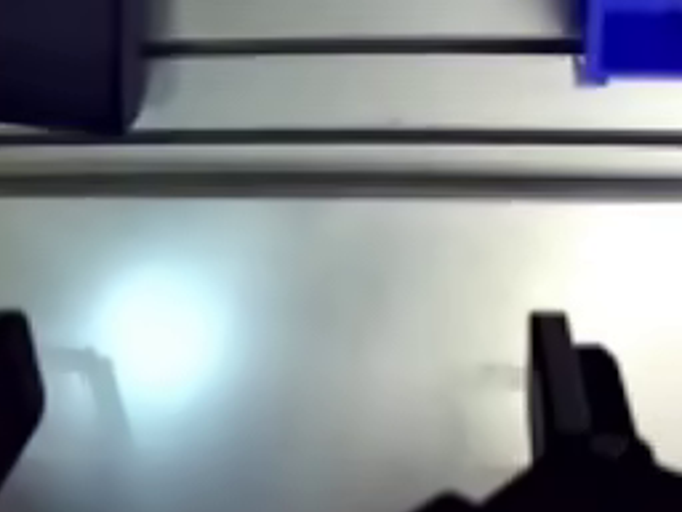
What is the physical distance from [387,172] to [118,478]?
0.296m

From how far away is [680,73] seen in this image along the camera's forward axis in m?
0.444

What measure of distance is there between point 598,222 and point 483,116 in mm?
83

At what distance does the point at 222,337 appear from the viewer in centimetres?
60.0

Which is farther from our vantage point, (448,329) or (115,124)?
(448,329)

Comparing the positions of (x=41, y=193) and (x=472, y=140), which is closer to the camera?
(x=472, y=140)

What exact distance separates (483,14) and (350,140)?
99 millimetres

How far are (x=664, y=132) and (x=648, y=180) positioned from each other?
28 millimetres

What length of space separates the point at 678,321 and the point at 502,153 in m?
0.141

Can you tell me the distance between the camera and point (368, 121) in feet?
1.725

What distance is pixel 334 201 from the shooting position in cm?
54.2

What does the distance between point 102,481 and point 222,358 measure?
15.0cm

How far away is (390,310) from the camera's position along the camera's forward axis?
573mm

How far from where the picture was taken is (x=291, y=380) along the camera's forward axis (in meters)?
0.608

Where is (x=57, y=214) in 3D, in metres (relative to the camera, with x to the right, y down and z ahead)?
(-0.163, -0.023, 0.571)

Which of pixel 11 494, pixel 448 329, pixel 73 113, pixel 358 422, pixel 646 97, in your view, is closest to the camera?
pixel 646 97

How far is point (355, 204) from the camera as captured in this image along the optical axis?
54.0 cm

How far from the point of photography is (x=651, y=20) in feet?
1.535

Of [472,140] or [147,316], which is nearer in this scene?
[472,140]

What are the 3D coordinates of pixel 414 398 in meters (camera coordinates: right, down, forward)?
(0.043, 0.085, 0.603)

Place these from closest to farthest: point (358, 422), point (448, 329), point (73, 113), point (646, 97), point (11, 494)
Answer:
point (646, 97) → point (73, 113) → point (448, 329) → point (358, 422) → point (11, 494)

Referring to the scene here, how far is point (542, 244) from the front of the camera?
1.765 ft

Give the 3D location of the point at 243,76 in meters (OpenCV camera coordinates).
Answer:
(-0.051, -0.092, 0.522)
